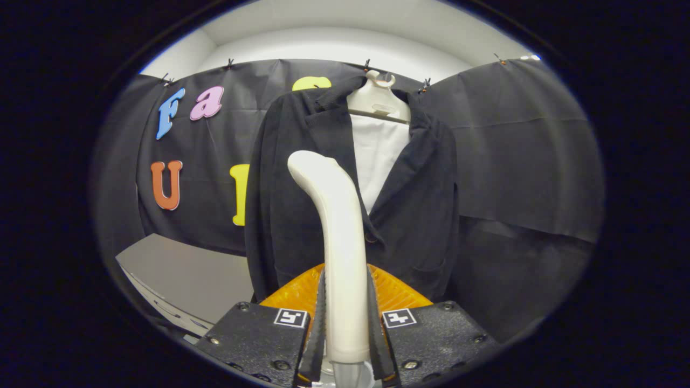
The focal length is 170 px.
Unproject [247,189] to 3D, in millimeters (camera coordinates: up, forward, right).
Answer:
(14, 255, -172)

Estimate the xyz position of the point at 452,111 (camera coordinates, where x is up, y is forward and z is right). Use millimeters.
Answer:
(455, 605, 474)

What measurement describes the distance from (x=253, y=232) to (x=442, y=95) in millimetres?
1007

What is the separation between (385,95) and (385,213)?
10.75 inches

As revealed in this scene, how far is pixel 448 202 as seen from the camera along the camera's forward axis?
319 millimetres

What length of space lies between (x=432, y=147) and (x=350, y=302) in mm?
312

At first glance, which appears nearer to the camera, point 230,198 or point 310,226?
point 310,226

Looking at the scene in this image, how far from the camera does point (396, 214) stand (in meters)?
0.278

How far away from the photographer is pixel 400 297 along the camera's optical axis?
0.084 metres

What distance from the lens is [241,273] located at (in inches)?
13.68

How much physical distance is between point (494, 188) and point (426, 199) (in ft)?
1.222

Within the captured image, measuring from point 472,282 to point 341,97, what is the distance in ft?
2.522

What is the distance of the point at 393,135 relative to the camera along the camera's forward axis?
283 mm

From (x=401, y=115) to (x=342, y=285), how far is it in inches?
13.67

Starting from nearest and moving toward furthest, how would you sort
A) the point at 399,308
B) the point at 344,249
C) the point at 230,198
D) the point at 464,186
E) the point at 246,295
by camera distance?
the point at 399,308 → the point at 344,249 → the point at 246,295 → the point at 464,186 → the point at 230,198

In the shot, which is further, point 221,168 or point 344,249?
point 221,168

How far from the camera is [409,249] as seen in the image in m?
0.290

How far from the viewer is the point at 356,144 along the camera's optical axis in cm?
26.8

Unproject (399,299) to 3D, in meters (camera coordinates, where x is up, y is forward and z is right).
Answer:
(-0.070, 0.083, 0.029)

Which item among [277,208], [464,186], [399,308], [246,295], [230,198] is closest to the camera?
[399,308]

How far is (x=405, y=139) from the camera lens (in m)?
0.287

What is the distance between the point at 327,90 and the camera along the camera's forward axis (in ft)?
0.831

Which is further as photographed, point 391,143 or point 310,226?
point 391,143
